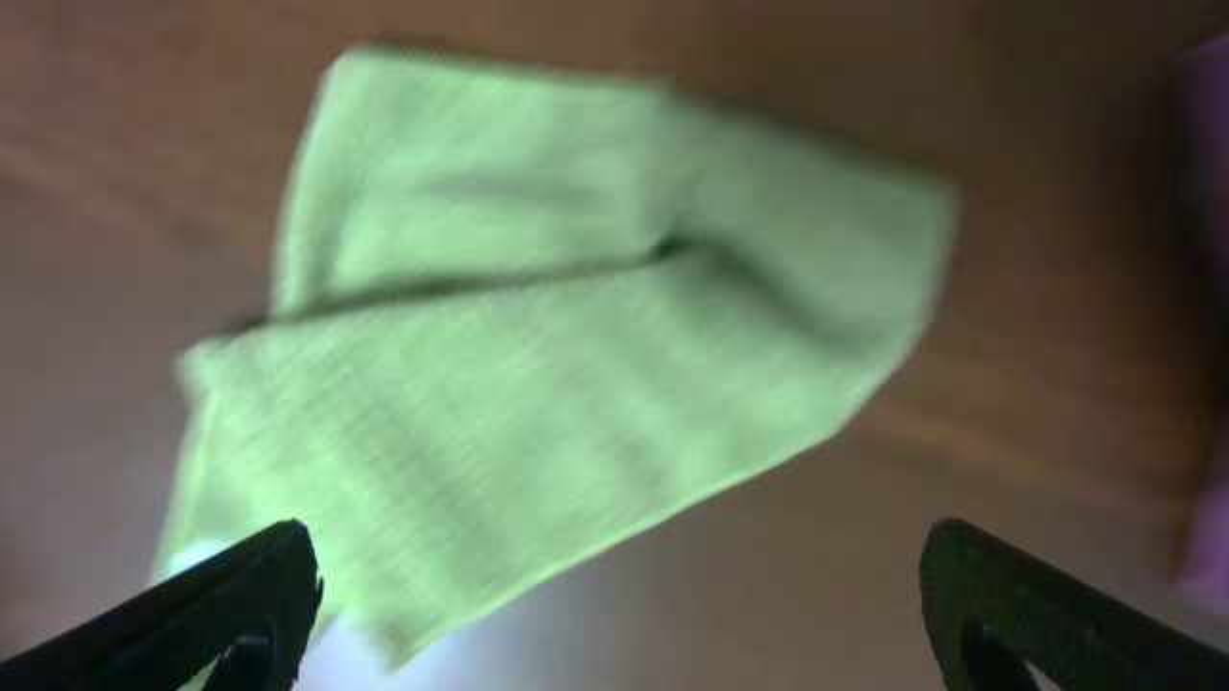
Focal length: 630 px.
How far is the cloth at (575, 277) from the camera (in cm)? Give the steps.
Physical span: about 24.0 cm
Edges: (454, 626), (644, 81)
Span in pixels = sqrt((644 - 454)^2 + (626 - 81)^2) = 577 px
Depth = focal length * physical span / span in pixels = 630 * 24.0 / 577 = 26.2 cm
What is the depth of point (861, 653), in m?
0.263
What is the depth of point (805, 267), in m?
0.252
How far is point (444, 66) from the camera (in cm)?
24.9
